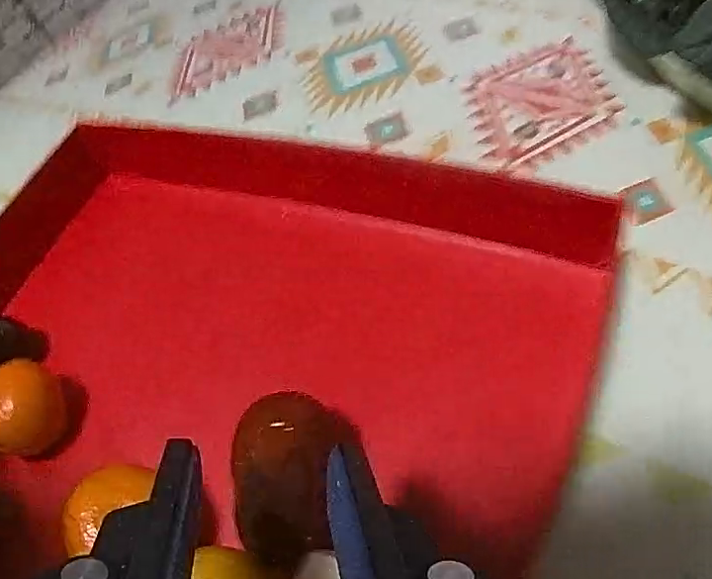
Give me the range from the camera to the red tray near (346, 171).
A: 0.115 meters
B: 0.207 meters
B: 0.207 meters
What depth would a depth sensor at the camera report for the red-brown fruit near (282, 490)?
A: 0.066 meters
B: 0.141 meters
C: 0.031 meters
B: 0.141 meters
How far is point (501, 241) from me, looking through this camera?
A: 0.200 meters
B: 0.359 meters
A: 0.200 meters
